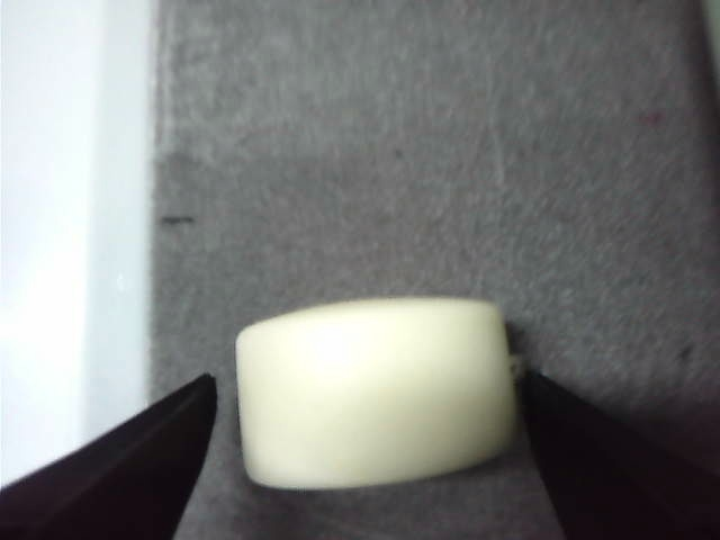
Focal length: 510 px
The smooth bun: does the gripper go up or down in its camera picture to point straight at it?
Answer: up
Estimate depth: the smooth bun. (Unit: mm)
Answer: 94
